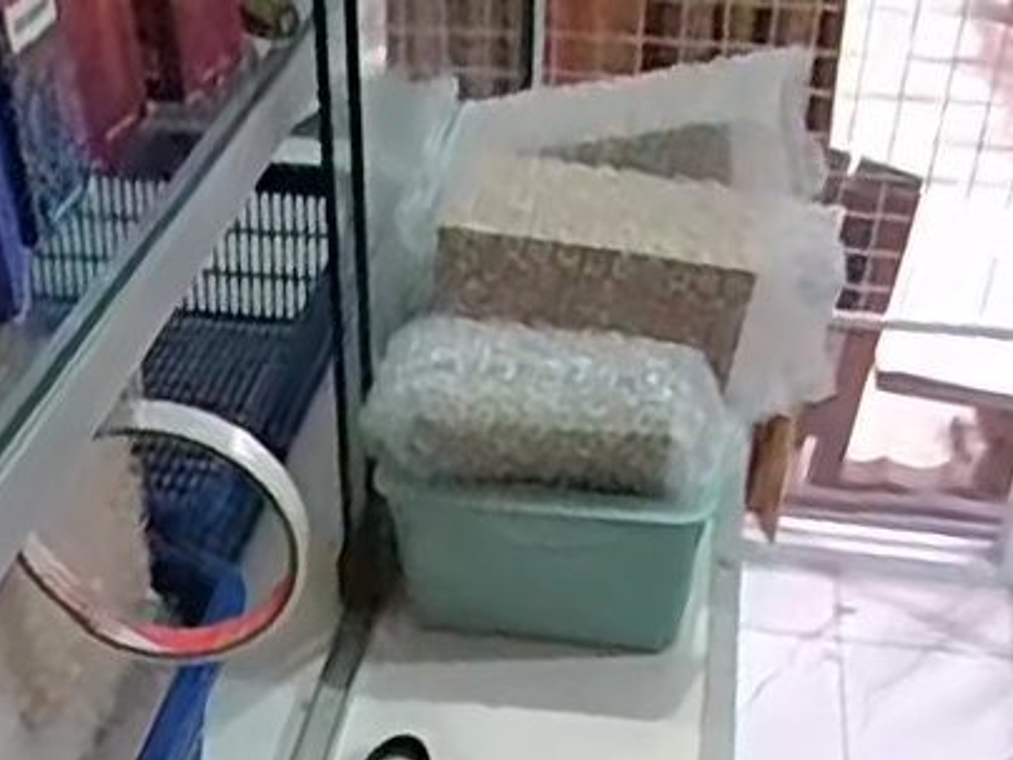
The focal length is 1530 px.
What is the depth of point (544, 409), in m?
0.582
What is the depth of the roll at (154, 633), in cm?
43.7
